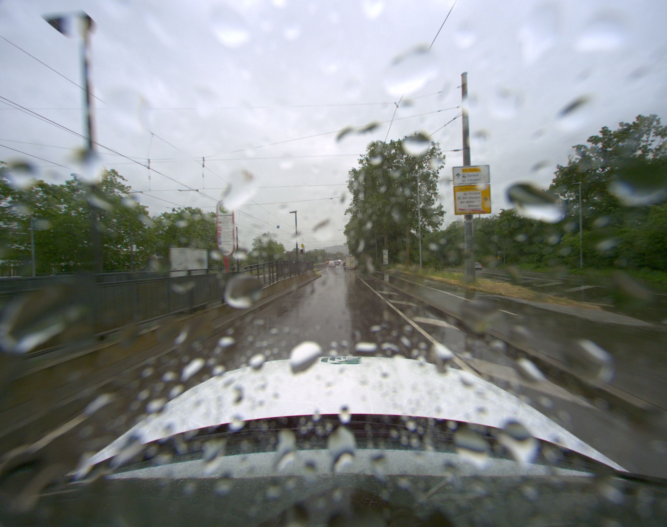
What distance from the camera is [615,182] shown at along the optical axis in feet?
82.6

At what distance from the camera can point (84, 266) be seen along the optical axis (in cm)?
3471

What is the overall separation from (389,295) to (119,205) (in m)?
36.8

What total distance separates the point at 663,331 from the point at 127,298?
1030cm

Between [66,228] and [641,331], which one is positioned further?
[66,228]

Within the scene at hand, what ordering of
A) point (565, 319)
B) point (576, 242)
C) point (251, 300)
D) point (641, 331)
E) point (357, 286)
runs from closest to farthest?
point (641, 331) → point (565, 319) → point (251, 300) → point (576, 242) → point (357, 286)

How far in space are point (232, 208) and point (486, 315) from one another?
25.9 ft

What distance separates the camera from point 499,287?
1270 centimetres

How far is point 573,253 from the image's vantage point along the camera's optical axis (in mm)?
25714

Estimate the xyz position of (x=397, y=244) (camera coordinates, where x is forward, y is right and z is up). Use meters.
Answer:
(39.32, 9.41, 2.70)

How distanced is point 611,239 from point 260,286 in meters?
27.6

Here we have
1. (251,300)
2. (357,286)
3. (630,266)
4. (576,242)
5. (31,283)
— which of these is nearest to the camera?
(251,300)

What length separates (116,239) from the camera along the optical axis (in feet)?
115

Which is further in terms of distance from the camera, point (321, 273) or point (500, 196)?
point (321, 273)

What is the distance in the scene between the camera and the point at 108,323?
3616 millimetres

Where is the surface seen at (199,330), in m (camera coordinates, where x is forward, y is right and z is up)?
(5.13, -2.86, -1.39)

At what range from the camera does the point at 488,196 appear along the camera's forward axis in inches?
534

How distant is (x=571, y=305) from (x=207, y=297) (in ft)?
36.2

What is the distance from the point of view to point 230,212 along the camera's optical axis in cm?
794

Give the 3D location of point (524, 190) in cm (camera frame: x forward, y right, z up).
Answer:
(1260, 941, 355)

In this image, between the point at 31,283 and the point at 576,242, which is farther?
the point at 576,242

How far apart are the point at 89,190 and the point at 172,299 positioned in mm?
2215

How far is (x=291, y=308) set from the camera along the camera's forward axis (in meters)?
8.28
